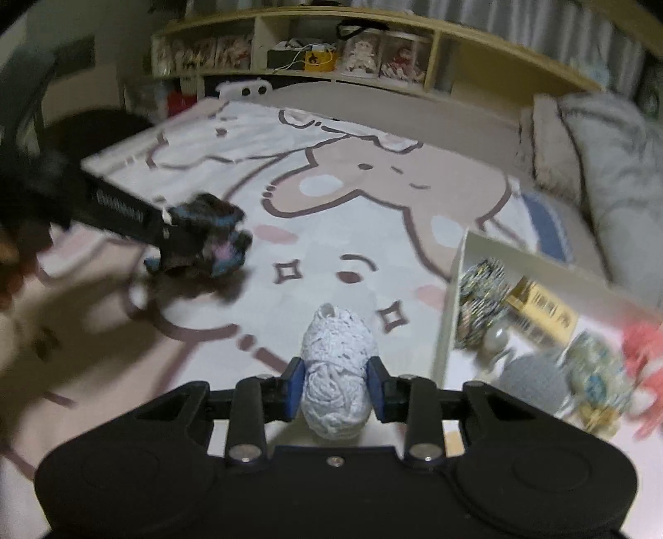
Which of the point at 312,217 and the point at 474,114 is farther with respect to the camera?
the point at 474,114

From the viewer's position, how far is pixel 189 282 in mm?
242

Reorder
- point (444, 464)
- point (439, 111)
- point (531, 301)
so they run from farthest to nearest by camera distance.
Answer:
1. point (439, 111)
2. point (531, 301)
3. point (444, 464)

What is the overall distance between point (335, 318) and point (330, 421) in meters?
0.049

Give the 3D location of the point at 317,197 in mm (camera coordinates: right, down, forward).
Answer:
(-25, -109, 358)

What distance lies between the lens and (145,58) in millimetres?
1103

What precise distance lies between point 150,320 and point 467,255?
0.281m

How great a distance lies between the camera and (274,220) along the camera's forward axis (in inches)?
12.49

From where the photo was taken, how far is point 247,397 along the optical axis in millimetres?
81

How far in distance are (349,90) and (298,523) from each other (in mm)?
1050

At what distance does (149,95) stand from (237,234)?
1.736m

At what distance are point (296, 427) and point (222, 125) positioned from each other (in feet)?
1.795

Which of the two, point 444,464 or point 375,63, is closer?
point 444,464

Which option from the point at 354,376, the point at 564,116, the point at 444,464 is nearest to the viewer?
the point at 444,464

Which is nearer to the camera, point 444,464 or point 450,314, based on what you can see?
point 444,464

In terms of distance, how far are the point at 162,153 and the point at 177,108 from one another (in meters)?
1.235

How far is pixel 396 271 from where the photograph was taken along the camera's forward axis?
0.288 metres

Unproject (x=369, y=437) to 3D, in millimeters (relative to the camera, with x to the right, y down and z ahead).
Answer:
(19, 92, 175)

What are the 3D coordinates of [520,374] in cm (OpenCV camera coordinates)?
(11.5, 5.5, 16.5)

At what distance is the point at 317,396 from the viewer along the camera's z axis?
0.121 m

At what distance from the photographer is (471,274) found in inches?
9.67

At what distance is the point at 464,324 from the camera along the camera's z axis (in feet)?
0.724

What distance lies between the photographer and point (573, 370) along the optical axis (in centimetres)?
19.7
